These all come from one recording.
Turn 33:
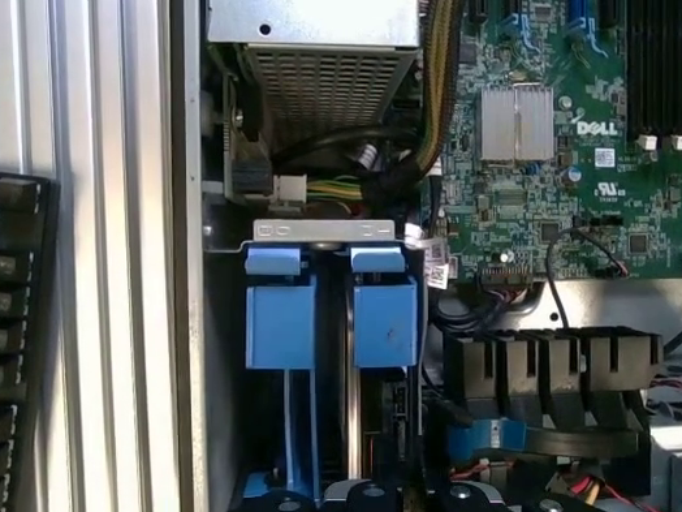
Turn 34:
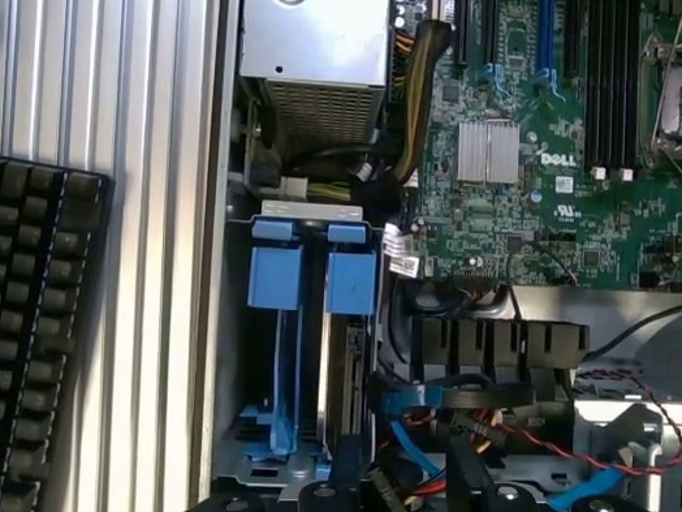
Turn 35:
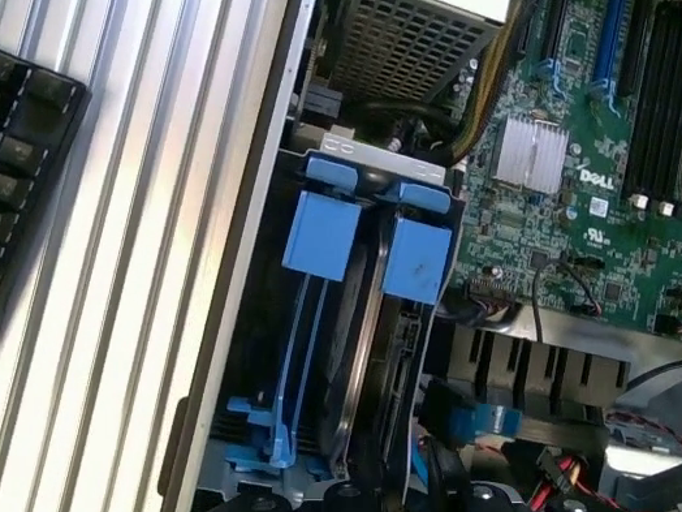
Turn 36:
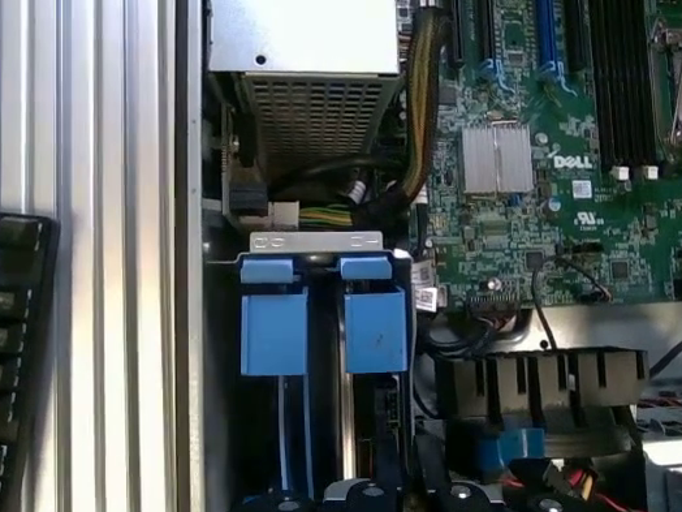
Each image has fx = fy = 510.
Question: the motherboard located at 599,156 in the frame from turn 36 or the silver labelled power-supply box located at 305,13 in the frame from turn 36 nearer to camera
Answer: the silver labelled power-supply box

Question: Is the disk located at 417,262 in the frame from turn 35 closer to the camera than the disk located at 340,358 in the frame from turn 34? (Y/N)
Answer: Y

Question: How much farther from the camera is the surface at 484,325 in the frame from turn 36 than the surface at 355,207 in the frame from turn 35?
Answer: 134 millimeters

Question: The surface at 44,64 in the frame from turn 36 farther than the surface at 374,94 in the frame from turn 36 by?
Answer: 143 millimeters

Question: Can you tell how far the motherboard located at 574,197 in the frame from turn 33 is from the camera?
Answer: 302 millimeters

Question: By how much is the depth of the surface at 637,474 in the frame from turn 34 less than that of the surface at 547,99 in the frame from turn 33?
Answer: 64 millimeters

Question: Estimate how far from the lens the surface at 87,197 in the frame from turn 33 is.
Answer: 310 millimeters

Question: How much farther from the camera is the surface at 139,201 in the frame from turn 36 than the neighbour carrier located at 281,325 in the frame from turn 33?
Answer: 165 millimeters

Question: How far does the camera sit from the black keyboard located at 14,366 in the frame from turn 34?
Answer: 347 millimeters

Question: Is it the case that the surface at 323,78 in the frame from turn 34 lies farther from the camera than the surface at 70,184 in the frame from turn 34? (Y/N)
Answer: N

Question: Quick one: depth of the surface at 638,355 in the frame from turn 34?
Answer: 331 millimeters

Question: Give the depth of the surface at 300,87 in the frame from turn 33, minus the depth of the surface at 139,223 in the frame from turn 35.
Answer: -122 millimeters

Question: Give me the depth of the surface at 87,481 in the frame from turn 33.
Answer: 318 millimeters

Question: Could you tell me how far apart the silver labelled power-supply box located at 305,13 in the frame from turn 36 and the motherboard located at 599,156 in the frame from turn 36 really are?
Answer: 238 millimeters

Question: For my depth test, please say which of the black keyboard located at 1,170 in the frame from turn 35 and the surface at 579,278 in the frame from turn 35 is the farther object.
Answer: the surface at 579,278 in the frame from turn 35

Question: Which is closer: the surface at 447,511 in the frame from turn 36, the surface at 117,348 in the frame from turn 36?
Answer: the surface at 447,511 in the frame from turn 36

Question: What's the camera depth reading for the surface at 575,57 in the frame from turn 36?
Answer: 320 millimeters

